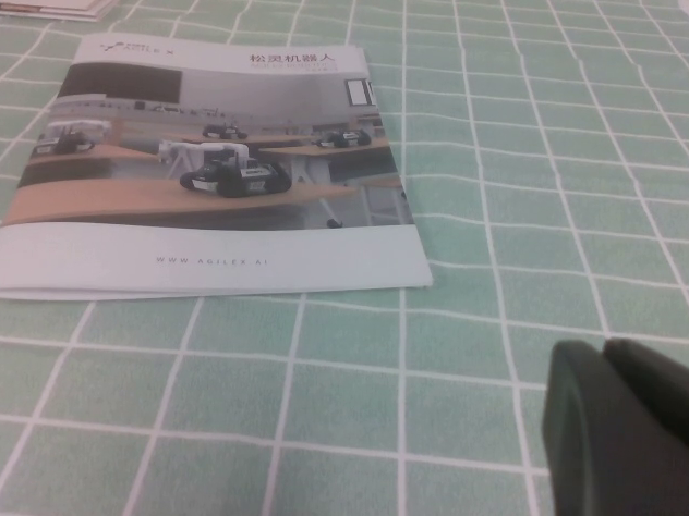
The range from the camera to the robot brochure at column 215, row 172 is 15 inches.
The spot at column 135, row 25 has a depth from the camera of 21 inches.
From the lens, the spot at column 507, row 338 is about 12 inches away.
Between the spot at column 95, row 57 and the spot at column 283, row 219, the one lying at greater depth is the spot at column 95, row 57.
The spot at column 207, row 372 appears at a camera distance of 11 inches.
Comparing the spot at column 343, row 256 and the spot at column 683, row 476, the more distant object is the spot at column 343, row 256.
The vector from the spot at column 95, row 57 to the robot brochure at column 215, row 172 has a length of 7 inches.
